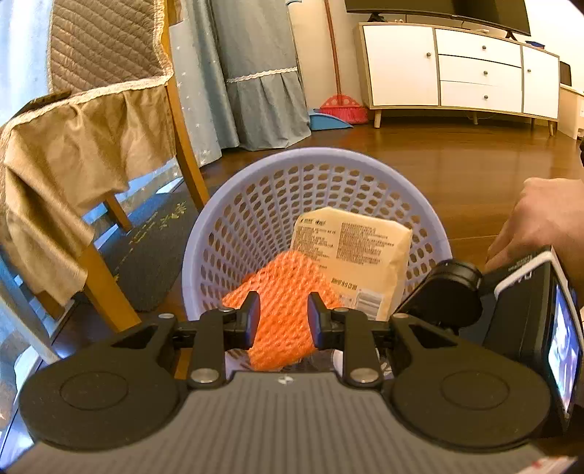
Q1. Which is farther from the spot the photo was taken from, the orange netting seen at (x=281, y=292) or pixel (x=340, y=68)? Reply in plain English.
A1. Seen from the camera, of the orange netting seen at (x=281, y=292) and pixel (x=340, y=68) the further one is pixel (x=340, y=68).

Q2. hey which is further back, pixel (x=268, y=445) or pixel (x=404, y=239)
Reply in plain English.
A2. Comparing how far pixel (x=268, y=445) and pixel (x=404, y=239) are from the camera, the farther is pixel (x=404, y=239).

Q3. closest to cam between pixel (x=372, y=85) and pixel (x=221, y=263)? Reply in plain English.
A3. Of the two, pixel (x=372, y=85) and pixel (x=221, y=263), the one nearest the camera is pixel (x=221, y=263).

